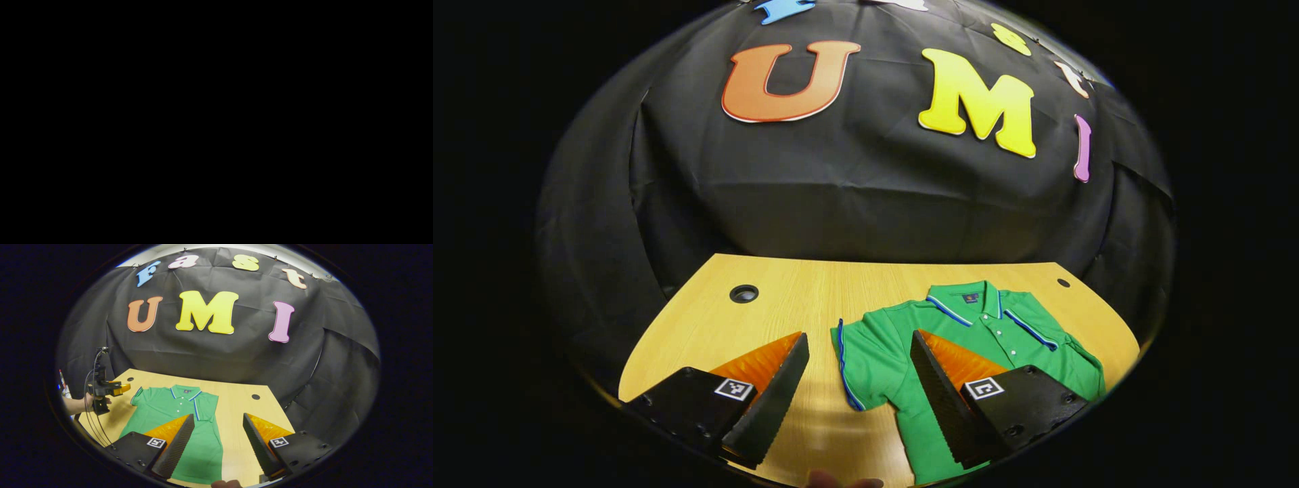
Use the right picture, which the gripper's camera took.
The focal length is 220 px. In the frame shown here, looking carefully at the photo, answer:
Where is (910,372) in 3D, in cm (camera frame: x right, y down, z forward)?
(5.6, 17.1, 22.0)

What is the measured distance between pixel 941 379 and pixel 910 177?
0.41 meters

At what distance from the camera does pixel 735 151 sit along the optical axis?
1.108 ft

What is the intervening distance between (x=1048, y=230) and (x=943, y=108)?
509 mm

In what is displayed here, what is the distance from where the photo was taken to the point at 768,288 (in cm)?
34.8

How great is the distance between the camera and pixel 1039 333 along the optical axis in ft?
0.83

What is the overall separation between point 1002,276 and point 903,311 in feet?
1.00

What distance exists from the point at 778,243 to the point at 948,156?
16.56 inches

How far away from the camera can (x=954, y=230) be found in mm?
478

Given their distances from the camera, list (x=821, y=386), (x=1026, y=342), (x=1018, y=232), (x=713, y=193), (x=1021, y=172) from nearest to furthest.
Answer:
(x=821, y=386)
(x=1026, y=342)
(x=713, y=193)
(x=1021, y=172)
(x=1018, y=232)

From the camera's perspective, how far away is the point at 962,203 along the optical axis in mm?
448

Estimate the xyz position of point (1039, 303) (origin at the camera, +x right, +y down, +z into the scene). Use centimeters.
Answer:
(37.4, 13.3, 33.6)

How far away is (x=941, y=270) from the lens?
469mm

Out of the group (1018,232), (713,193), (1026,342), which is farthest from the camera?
(1018,232)

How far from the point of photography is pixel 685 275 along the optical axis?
16.61 inches

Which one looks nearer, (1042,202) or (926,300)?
(926,300)

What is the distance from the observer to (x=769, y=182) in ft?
1.25

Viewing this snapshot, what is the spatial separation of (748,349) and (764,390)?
0.19 metres

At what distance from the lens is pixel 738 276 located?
36.2 centimetres

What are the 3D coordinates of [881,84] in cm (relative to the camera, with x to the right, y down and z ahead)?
(3.7, -38.1, 32.0)

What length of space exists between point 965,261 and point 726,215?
58.7 cm

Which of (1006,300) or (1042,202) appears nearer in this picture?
(1006,300)

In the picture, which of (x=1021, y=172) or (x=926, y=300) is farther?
(x=1021, y=172)
